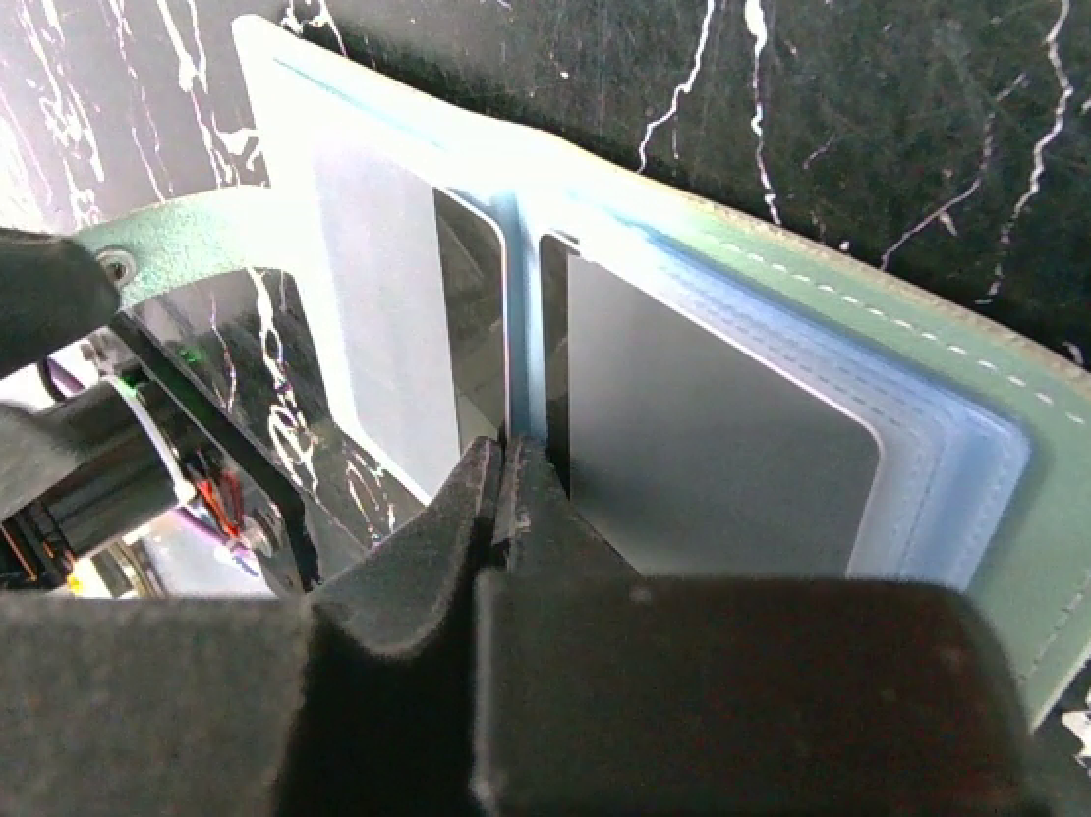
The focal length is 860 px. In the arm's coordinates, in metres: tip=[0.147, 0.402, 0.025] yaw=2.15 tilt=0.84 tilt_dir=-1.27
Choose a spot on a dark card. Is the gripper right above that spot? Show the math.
Dark card: pixel (698, 435)
Going straight down, the gripper lands at: (541, 430)
Gap right in the picture ≈ 0.036 m
Gap up in the picture ≈ 0.028 m
Picture right, in the arm's axes = (cos(yaw), sin(yaw)) = (cos(2.15), sin(2.15)) = (-0.547, 0.837)
Picture up, in the arm's axes = (-sin(yaw), cos(yaw)) = (-0.837, -0.547)
Move = gap right × picture right + gap up × picture up = 0.036 × (-0.547, 0.837) + 0.028 × (-0.837, -0.547) = (-0.043, 0.015) m
New position = tip + move = (0.147, 0.402) + (-0.043, 0.015) = (0.104, 0.417) m
Distance to move = √((-0.043)² + 0.015²) = 0.046 m
Lined up (within 0.02 m)? 0.046 ≥ 0.02, so no
